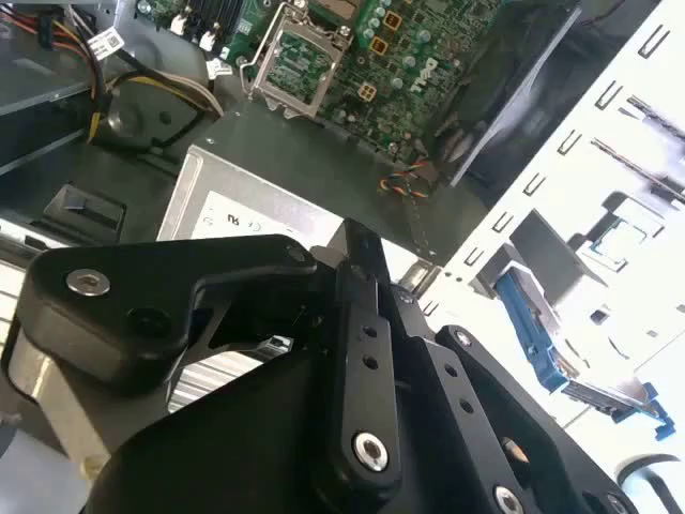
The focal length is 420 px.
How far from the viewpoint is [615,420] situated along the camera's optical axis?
30.3 centimetres

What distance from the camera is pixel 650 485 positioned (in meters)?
1.950

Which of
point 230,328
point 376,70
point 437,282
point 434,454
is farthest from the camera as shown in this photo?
point 376,70

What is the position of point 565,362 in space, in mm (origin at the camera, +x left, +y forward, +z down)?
(-156, 292, 74)

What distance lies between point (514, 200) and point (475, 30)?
17.1cm

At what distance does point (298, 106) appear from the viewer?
0.304 meters

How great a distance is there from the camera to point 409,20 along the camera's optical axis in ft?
0.974

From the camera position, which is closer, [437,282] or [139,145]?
[437,282]

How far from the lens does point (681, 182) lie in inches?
14.17

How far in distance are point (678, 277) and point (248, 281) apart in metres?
0.489

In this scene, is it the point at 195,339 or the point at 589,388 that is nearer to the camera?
the point at 195,339

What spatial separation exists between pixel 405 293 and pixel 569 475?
6.2cm

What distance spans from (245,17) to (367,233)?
0.230 m

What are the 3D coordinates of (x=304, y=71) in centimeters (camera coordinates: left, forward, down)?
(2.8, 31.4, -13.8)

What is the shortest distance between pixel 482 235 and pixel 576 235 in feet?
0.779

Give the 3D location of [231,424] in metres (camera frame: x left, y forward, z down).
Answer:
(0.017, 0.064, 0.026)

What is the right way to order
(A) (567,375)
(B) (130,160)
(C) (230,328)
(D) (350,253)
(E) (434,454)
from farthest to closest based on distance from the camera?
(B) (130,160)
(A) (567,375)
(D) (350,253)
(C) (230,328)
(E) (434,454)

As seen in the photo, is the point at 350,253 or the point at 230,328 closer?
the point at 230,328

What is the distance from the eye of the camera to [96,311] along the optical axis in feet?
0.218

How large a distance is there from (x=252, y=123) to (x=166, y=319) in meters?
0.214

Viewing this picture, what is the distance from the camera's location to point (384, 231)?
0.763ft

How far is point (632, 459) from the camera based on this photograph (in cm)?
184.9

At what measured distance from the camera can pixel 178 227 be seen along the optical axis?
223 mm
